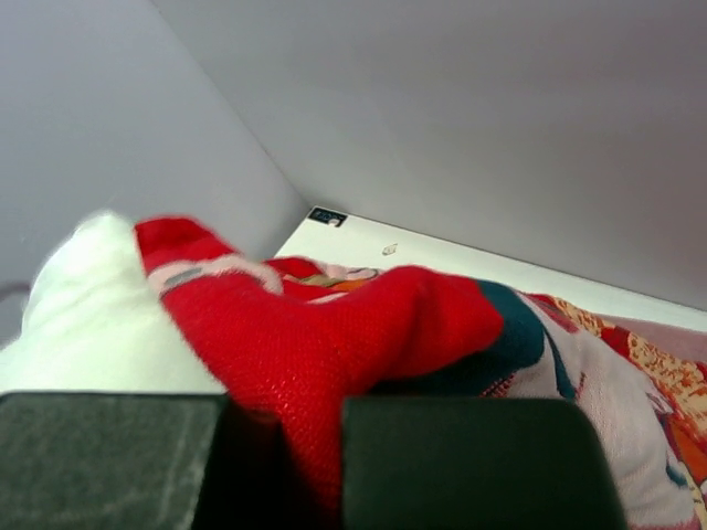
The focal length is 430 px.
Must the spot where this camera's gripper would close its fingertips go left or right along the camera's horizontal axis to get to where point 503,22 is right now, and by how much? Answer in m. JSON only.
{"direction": "right", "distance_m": 0.136}

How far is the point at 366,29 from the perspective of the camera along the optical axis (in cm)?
47.5

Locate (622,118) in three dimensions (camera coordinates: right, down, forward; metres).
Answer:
(0.236, -0.134, 0.376)

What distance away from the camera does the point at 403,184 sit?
692 mm

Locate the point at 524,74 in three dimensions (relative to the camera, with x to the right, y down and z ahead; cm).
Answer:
(15.9, -18.4, 40.1)

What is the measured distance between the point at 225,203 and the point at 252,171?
89 mm

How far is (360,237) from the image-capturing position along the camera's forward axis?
33.93 inches

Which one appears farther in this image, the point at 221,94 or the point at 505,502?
the point at 221,94

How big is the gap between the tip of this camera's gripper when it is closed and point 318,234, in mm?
789

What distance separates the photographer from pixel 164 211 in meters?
0.806

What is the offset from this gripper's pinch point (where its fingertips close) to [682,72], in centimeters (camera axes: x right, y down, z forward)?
(25.2, -16.6, 17.1)

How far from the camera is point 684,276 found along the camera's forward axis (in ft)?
1.572

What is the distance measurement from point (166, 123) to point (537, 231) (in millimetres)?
648

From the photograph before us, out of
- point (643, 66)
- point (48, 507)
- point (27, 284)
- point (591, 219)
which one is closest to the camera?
point (48, 507)

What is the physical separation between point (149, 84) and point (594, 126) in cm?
68.9

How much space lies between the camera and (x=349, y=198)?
857 millimetres

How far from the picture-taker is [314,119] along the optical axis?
0.698 metres

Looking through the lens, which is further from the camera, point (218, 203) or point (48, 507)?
point (218, 203)

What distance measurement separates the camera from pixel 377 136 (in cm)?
62.7

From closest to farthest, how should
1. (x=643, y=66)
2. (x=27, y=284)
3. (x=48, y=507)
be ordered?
1. (x=48, y=507)
2. (x=643, y=66)
3. (x=27, y=284)

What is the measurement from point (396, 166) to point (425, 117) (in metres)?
0.133

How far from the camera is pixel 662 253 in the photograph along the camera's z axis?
47.2 cm

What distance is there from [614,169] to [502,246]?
9.68 inches

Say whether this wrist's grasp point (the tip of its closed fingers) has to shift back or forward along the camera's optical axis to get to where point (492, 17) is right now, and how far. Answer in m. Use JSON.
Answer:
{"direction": "forward", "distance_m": 0.225}

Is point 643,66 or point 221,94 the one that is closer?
point 643,66

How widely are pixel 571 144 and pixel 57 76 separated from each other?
0.718 m

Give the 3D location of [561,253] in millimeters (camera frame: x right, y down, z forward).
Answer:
(281, -25, 582)
